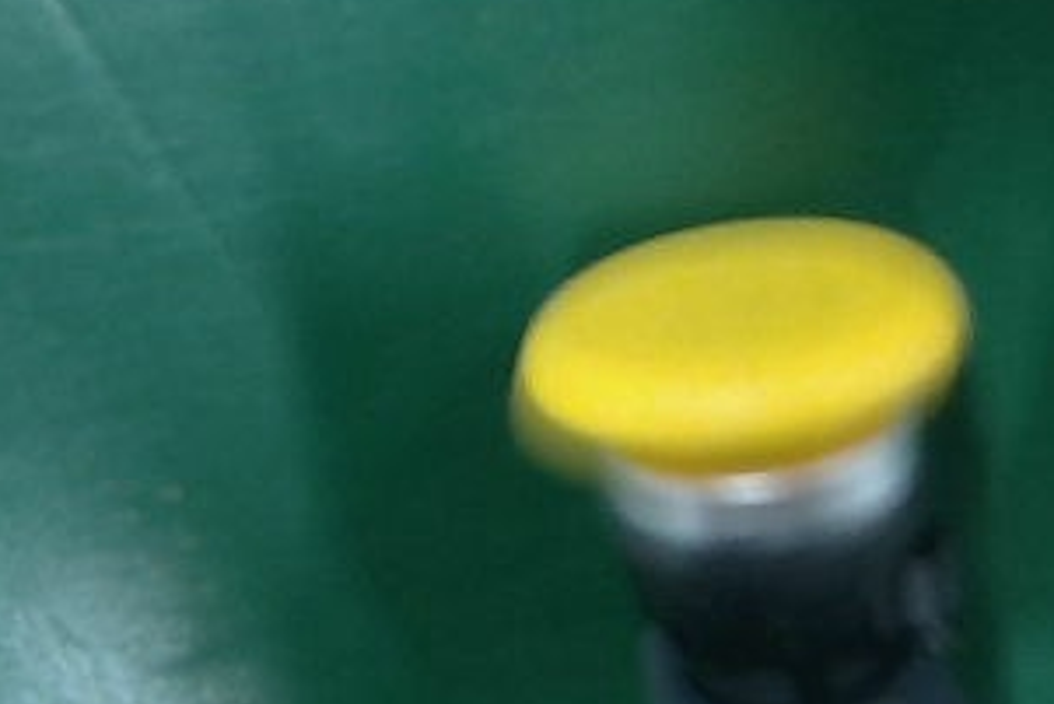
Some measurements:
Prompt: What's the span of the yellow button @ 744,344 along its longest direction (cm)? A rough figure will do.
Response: 4 centimetres

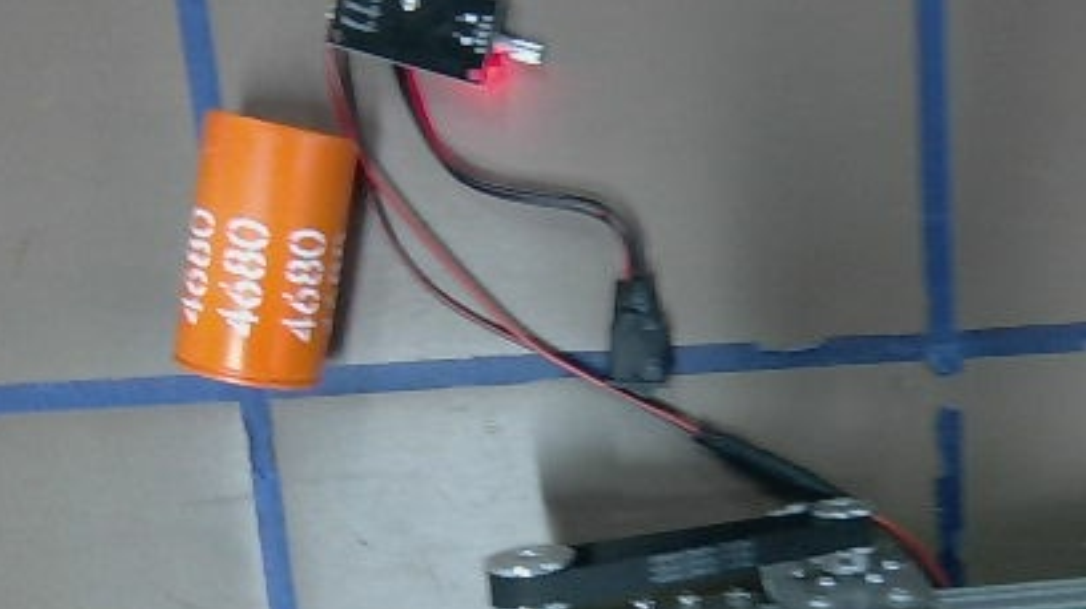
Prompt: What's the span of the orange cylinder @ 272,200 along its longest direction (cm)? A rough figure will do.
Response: 8 centimetres

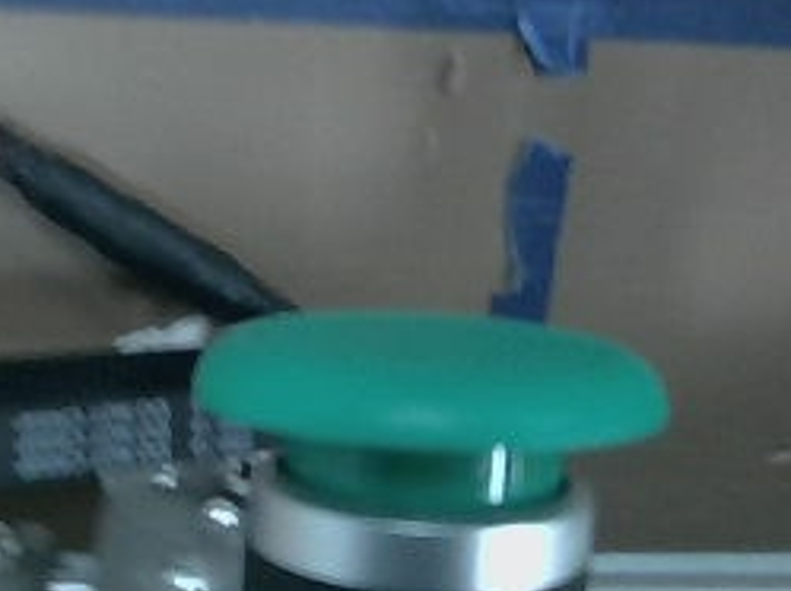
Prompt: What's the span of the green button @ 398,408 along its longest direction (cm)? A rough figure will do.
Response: 4 centimetres

